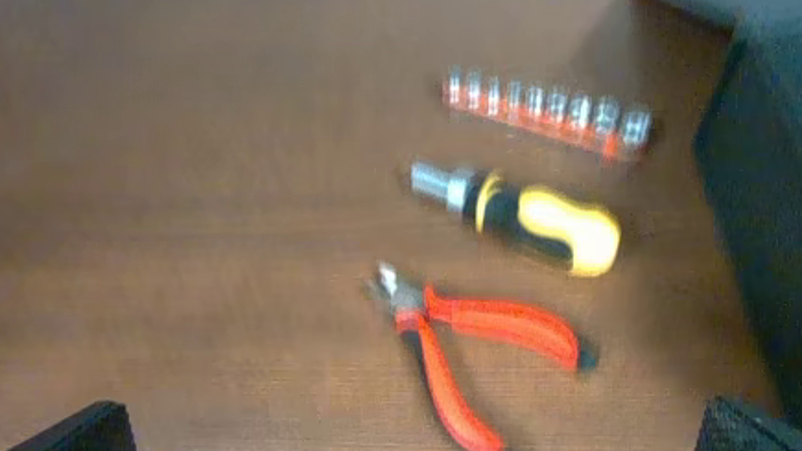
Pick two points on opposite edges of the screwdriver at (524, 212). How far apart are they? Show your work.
True size: about 11.4 cm
Edge pixels: (415, 163), (615, 253)
Apparent size = sqrt((615 - 415)^2 + (253 - 163)^2) = 219 px
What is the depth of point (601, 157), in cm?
33.2
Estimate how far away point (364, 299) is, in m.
0.294
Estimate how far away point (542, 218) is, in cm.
27.7
